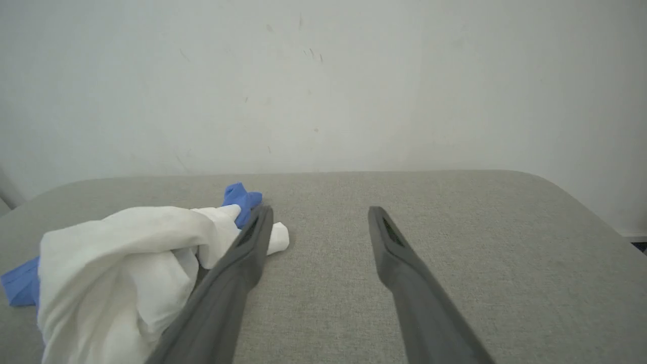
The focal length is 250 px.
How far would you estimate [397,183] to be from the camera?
42.8 cm

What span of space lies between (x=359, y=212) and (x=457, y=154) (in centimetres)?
37.0

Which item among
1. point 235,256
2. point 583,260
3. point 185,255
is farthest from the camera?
point 583,260

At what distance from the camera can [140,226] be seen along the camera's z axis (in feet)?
0.620

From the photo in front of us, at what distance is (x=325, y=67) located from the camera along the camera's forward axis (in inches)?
20.54

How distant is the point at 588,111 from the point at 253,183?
70.8cm

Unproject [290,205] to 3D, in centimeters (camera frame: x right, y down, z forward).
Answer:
(-4.7, 3.6, 38.3)

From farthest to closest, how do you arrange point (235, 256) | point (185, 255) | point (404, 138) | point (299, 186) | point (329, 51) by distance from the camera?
point (404, 138)
point (329, 51)
point (299, 186)
point (185, 255)
point (235, 256)

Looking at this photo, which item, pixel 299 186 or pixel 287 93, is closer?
pixel 299 186

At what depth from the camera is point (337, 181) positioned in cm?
44.5

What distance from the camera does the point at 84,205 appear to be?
0.447 metres

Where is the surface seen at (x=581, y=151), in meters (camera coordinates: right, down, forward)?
(0.599, -0.069, 0.548)

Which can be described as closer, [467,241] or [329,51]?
[467,241]

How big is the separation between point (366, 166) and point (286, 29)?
352 millimetres

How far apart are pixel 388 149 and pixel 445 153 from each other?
5.26 inches

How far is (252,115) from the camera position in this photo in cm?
59.6

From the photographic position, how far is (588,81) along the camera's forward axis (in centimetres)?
47.1

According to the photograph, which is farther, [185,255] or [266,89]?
[266,89]

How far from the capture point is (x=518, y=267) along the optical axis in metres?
0.264

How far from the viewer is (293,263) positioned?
280 mm

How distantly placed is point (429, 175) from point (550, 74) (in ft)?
1.078

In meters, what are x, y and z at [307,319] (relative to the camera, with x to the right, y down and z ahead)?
(-0.012, 0.126, 0.227)

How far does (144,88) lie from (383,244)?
718 millimetres
